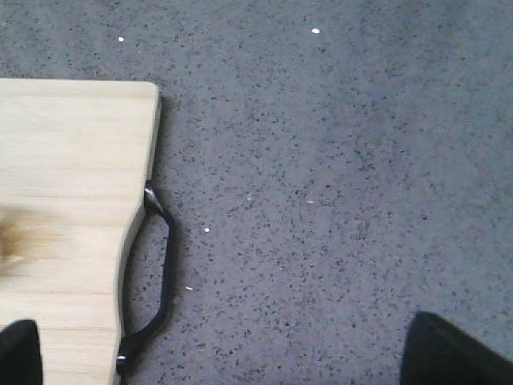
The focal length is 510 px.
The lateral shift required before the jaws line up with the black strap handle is 0.047 m to the left.
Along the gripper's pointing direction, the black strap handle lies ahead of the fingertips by 0.116 m.
